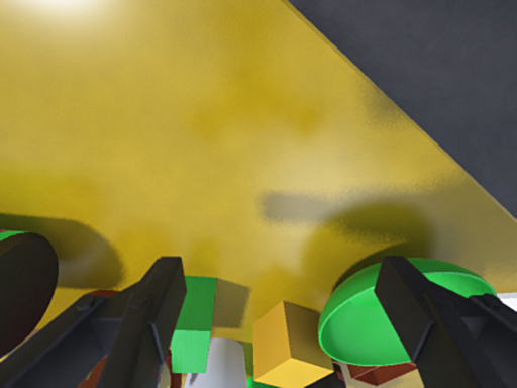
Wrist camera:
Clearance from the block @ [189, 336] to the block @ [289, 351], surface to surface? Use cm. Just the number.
4.2

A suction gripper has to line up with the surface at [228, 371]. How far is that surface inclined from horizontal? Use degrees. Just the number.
83

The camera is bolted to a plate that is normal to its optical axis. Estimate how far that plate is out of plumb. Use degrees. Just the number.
56

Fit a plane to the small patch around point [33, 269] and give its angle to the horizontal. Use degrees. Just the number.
90

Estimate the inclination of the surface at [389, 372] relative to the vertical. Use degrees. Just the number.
0

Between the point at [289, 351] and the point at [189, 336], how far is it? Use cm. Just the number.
8.0

